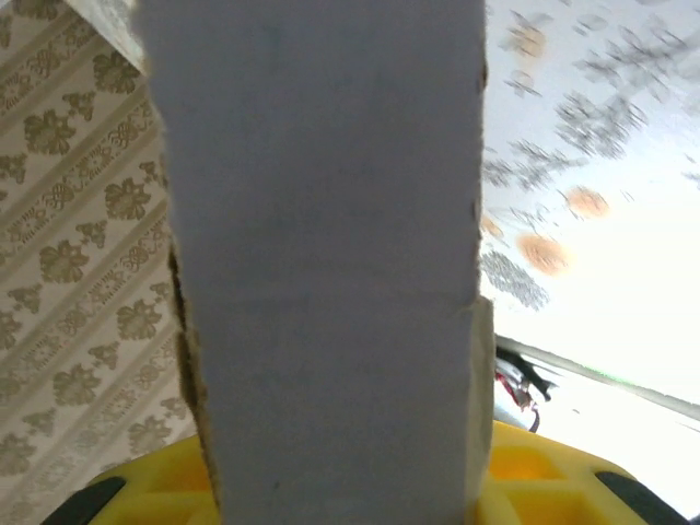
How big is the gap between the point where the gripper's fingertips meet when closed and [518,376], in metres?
0.389

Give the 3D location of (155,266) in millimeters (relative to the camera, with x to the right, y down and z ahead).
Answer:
(-321, 7, 693)

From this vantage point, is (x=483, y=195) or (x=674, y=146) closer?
(x=674, y=146)

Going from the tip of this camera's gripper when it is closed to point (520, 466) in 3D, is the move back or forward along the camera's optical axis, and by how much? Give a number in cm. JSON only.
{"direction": "back", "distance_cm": 2.3}

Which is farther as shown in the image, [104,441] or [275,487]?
[104,441]

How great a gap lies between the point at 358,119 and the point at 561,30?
9.7 centimetres

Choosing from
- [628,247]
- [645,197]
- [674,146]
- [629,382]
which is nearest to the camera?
[674,146]

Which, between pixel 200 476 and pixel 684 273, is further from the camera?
pixel 684 273

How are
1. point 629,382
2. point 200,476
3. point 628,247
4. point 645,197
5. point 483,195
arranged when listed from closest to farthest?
1. point 200,476
2. point 645,197
3. point 628,247
4. point 483,195
5. point 629,382

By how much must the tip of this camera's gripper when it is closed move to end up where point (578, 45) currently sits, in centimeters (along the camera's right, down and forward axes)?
(6.0, -9.4, 2.1)

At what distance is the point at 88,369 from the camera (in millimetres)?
670

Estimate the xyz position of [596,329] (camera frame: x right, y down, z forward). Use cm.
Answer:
(14.1, 3.9, 24.5)

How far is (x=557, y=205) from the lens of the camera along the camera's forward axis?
17.8cm

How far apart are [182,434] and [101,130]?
511mm

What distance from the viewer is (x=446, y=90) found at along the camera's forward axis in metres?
0.050

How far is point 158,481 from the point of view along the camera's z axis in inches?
2.44

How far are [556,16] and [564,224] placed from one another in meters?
0.095

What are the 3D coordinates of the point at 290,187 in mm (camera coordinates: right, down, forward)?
(-7, -9, 50)

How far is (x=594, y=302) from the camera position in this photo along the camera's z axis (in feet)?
0.724

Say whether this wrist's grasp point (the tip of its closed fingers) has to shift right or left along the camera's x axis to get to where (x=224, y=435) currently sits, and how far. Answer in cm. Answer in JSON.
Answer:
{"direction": "left", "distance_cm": 1.7}

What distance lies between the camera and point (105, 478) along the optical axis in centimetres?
6.3

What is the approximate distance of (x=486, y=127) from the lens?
169 mm

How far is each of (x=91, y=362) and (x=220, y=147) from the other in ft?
2.495

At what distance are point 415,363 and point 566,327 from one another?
256 mm

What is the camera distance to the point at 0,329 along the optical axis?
0.632 meters

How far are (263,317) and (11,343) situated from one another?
2.562 feet

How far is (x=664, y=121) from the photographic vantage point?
115 millimetres
